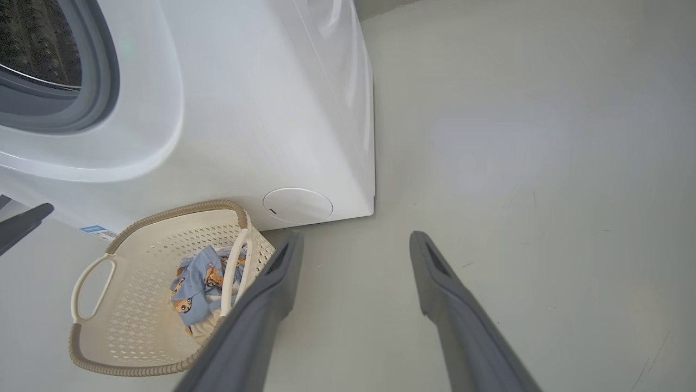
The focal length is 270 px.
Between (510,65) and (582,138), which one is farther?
(510,65)

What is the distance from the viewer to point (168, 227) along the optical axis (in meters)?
0.450

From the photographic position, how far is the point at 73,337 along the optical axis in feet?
1.144

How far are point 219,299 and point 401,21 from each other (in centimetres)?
82.0

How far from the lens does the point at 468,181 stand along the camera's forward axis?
43.8 cm

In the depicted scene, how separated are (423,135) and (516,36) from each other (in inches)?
12.78

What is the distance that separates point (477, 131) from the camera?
48.1 centimetres

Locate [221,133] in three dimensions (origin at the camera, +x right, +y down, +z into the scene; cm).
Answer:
(-13.9, -6.8, 28.8)

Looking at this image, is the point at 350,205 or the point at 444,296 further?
the point at 350,205

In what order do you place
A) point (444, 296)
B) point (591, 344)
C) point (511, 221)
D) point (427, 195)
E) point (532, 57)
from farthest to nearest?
point (532, 57), point (427, 195), point (511, 221), point (591, 344), point (444, 296)

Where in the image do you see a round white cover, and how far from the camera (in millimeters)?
(298, 204), 414 millimeters

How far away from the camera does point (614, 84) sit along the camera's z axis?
438 millimetres

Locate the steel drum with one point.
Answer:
[37,43]

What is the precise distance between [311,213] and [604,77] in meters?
0.570

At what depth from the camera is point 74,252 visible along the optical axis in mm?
707

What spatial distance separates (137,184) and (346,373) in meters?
0.395

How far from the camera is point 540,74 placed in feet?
1.637

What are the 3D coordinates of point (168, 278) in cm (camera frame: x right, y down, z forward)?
(-34.7, 16.0, 50.4)

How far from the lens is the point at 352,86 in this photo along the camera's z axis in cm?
39.3
